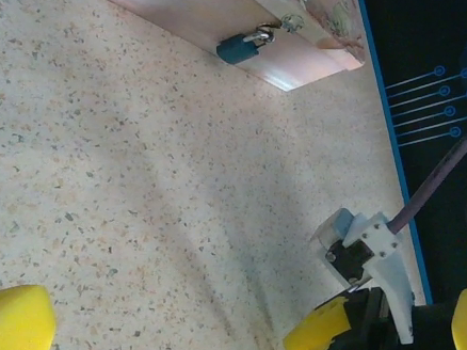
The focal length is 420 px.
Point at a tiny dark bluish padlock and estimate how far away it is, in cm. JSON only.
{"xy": [240, 47], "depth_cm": 31.8}
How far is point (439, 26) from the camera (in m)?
0.72
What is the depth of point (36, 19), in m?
0.22
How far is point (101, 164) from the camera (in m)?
0.23
